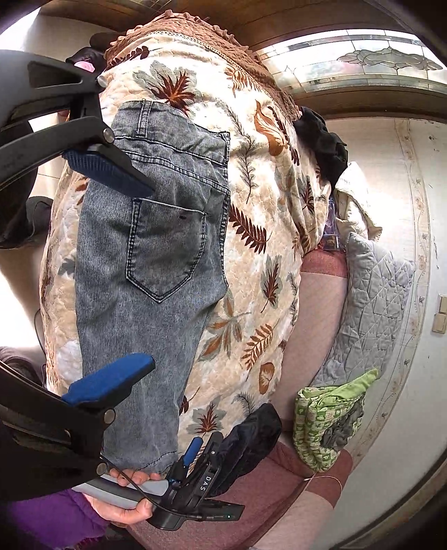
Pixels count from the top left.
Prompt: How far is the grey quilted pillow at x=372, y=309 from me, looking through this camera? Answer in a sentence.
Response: The camera sees the grey quilted pillow at x=372, y=309 at a depth of 59.0 centimeters.

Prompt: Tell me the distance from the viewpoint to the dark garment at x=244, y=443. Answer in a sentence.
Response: Relative to the camera, the dark garment at x=244, y=443 sits at a depth of 49.8 centimeters.

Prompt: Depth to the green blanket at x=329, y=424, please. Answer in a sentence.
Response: Measured from the camera, the green blanket at x=329, y=424 is 54.1 centimeters away.

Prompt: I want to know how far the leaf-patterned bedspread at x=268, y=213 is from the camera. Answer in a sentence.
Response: From where the picture was taken, the leaf-patterned bedspread at x=268, y=213 is about 47.3 centimeters away.

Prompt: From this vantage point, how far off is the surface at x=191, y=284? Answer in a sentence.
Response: The camera sees the surface at x=191, y=284 at a depth of 31.2 centimeters.

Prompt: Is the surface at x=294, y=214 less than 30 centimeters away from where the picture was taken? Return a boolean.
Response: False

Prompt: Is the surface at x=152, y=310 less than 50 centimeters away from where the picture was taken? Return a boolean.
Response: True

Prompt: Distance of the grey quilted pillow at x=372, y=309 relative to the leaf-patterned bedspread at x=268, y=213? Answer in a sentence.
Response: Taking depth into account, the leaf-patterned bedspread at x=268, y=213 and the grey quilted pillow at x=372, y=309 are 53.5 centimeters apart.

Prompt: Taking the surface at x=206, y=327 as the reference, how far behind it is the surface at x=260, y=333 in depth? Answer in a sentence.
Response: Compared with the surface at x=206, y=327, the surface at x=260, y=333 is farther from the lens by 15.6 centimeters.

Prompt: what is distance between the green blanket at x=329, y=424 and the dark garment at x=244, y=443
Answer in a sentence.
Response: Between the green blanket at x=329, y=424 and the dark garment at x=244, y=443, the distance is 33.7 centimeters.

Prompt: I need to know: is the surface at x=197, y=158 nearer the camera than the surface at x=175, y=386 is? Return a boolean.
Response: True

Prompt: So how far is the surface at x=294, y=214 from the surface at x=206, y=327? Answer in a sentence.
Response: Measured point to point, the surface at x=294, y=214 and the surface at x=206, y=327 are 42.9 centimeters apart.

